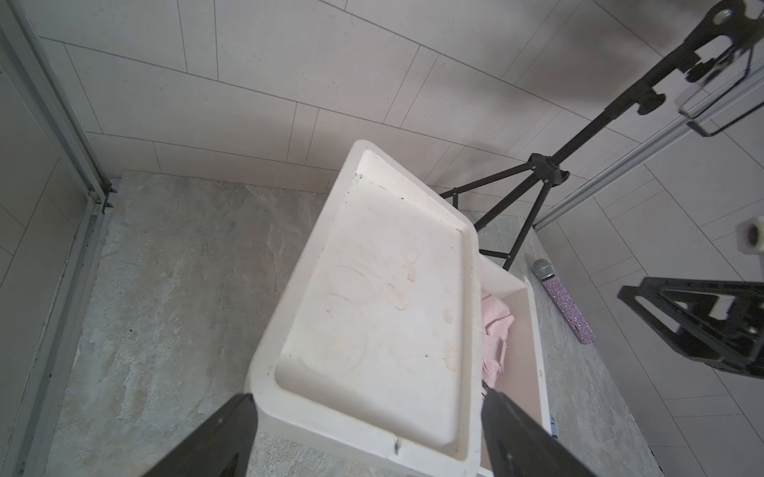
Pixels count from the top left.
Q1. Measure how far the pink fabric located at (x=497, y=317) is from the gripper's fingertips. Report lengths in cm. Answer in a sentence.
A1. Measured at the fingertips, my distance to the pink fabric located at (x=497, y=317) is 31.9 cm.

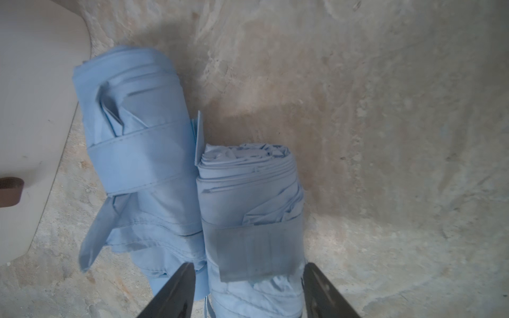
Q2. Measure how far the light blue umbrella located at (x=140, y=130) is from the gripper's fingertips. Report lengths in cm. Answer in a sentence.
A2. Measured at the fingertips, my distance to the light blue umbrella located at (x=140, y=130) is 9.2 cm.

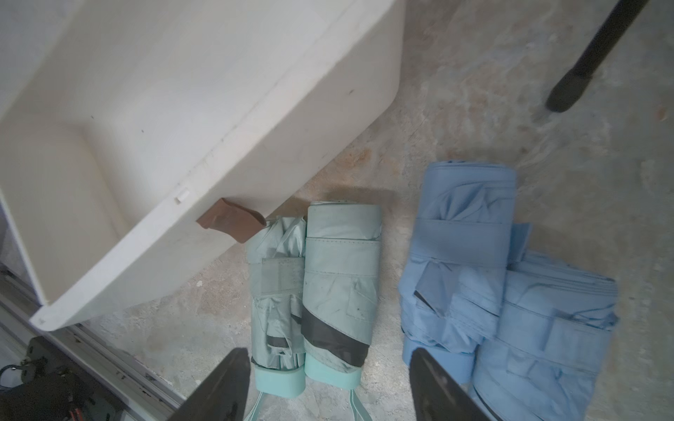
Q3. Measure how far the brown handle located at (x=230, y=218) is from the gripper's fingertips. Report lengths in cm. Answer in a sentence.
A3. Measured at the fingertips, my distance to the brown handle located at (x=230, y=218) is 8.7 cm.

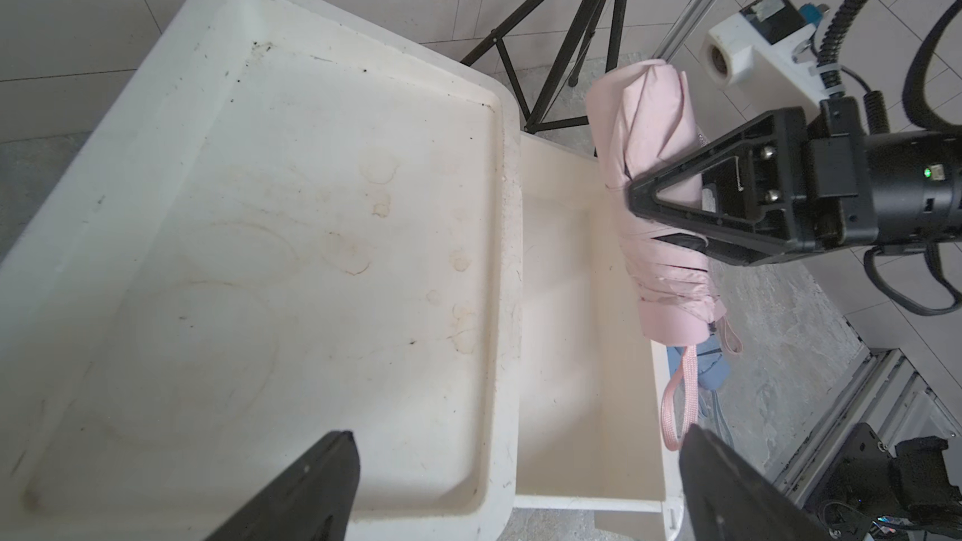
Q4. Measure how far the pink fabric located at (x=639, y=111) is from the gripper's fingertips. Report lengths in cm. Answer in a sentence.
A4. Measured at the fingertips, my distance to the pink fabric located at (x=639, y=111) is 16.9 cm.

